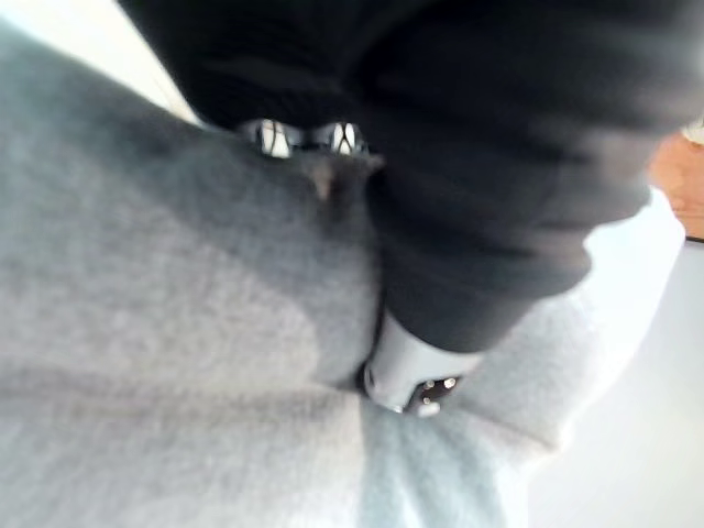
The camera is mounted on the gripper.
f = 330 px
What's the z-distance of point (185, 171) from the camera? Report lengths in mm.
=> Approximately 70 mm.
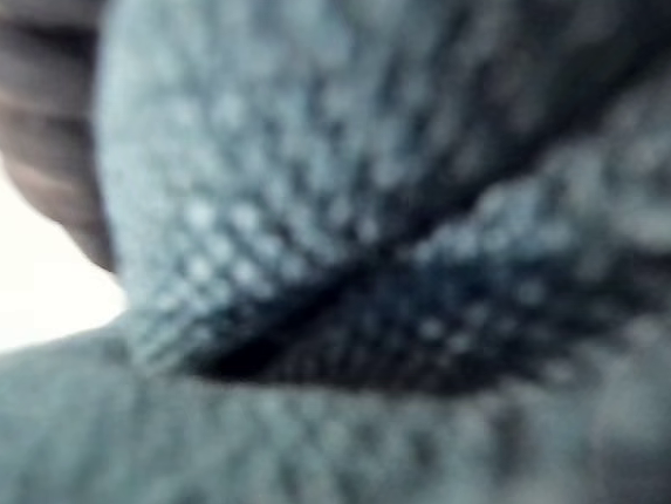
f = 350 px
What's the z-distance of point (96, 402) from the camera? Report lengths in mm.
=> Approximately 37 mm.
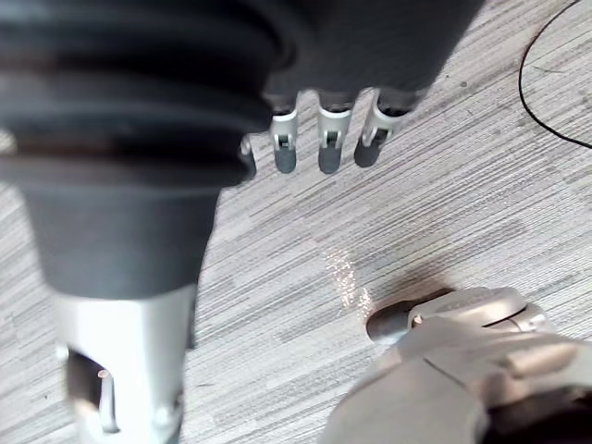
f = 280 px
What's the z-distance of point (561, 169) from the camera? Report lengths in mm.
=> Approximately 488 mm.
